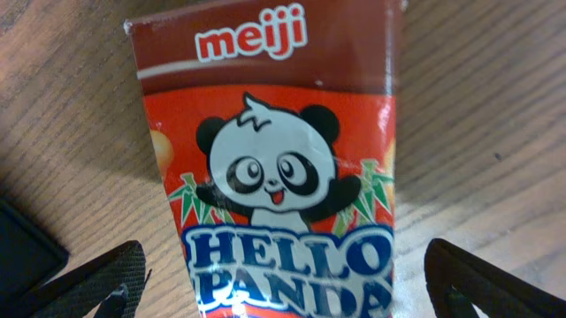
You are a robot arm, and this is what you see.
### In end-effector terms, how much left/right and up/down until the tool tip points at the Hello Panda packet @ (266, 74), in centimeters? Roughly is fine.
0 centimeters left and 6 centimeters up.

